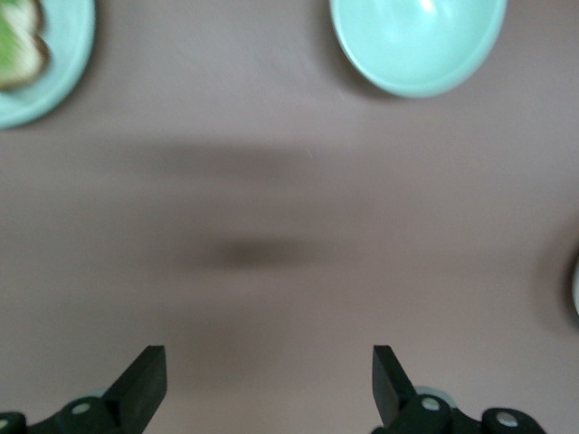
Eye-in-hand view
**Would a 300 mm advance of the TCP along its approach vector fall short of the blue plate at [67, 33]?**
no

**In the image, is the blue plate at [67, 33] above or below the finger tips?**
above

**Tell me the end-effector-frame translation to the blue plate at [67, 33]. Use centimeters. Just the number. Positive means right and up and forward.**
(-16.7, 20.0, 12.8)

